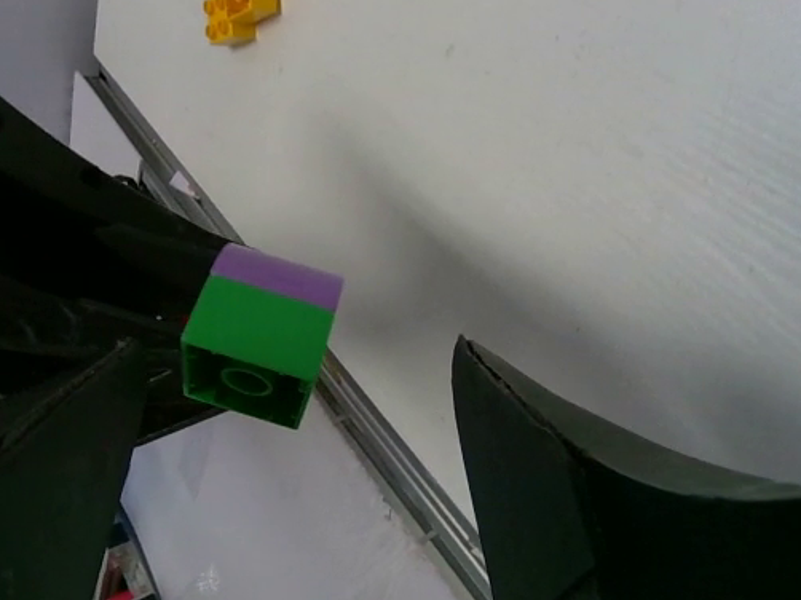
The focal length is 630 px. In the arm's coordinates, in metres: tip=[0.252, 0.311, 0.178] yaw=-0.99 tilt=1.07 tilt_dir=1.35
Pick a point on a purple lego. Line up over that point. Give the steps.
Purple lego: pixel (238, 264)
Where the gripper would land: (299, 351)
Offset right in the picture: about -0.017 m
Offset up in the picture: about 0.020 m
Picture right, in the arm's axes = (cos(yaw), sin(yaw)) = (cos(-0.99), sin(-0.99)) = (0.549, -0.836)
Picture up, in the arm's axes = (-sin(yaw), cos(yaw)) = (0.836, 0.549)
Move = offset right * picture right + offset up * picture up = -0.017 * (0.549, -0.836) + 0.020 * (0.836, 0.549) = (0.007, 0.025) m
Goal = tip + move = (0.252, 0.311) + (0.007, 0.025) = (0.259, 0.336) m
Distance to move = sqrt(0.007^2 + 0.025^2) = 0.026 m
Lined up already (within 0.02 m)? 0.026 >= 0.02, so no
